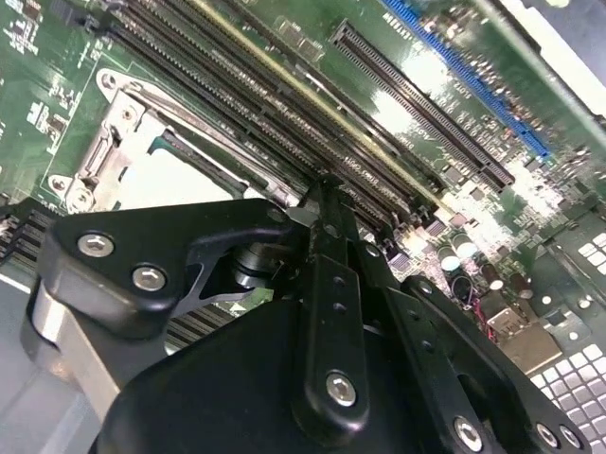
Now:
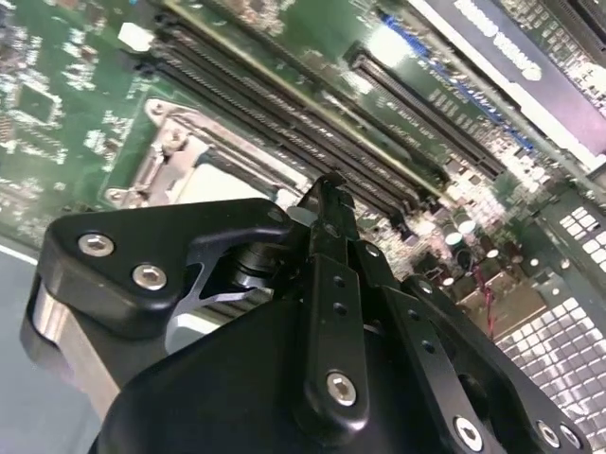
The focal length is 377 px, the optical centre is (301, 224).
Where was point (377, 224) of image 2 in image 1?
hidden
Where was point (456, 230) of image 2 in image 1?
[454, 253]
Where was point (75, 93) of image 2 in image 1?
[17, 56]
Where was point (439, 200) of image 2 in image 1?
[434, 214]
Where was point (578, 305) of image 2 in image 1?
[601, 355]
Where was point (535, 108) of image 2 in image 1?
[562, 50]
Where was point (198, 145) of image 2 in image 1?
[154, 127]
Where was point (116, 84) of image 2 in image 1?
[64, 49]
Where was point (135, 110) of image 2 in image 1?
[84, 81]
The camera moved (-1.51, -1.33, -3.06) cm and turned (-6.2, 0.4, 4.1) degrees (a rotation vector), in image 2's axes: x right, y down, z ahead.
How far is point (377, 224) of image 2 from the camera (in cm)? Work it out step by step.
Match in image 1: hidden, so can't triangulate
Estimated depth ≈ 20.9 cm
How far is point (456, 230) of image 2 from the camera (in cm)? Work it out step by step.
Match in image 1: (454, 253)
Lens distortion: small
Without the rotation = (454, 253) rotated by (6.2, -0.4, -4.1) degrees = (451, 201)
Shift in y = 201 - 230 = -29 px
Pixels from centre = 201 - 224 = -23 px
Depth = (focal length * move down - pixels from centre * move ahead) / shift = (377 * (-1.33) - (-23) * (-3.06)) / (-29) = (-501.41 - 70.38) / (-29) = -571.79 / (-29) = 19.7 cm
